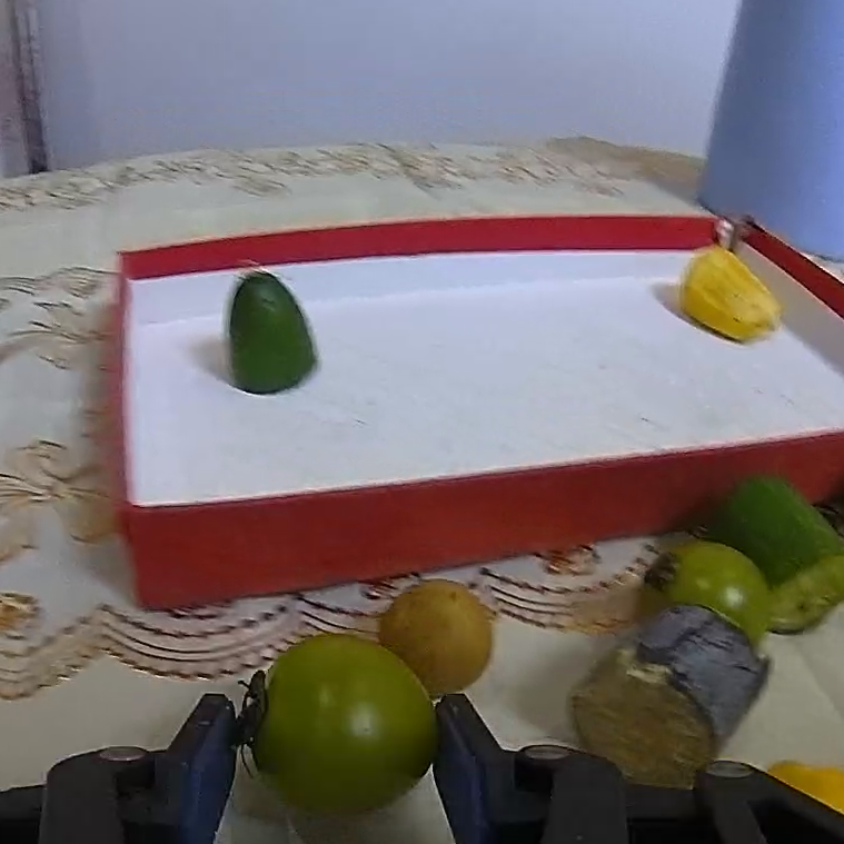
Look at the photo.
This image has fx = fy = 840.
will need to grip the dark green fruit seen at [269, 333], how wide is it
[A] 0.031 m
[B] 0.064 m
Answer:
A
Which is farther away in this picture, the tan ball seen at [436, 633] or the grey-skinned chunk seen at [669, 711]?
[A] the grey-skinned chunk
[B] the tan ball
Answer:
B
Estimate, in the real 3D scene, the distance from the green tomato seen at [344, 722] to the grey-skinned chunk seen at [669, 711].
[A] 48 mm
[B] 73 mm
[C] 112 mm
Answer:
B
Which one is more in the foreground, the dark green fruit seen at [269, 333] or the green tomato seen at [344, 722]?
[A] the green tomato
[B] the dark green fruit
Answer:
A
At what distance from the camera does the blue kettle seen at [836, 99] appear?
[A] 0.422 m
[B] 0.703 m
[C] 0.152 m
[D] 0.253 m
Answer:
A
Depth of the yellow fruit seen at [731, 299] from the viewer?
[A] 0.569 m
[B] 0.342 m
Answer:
B
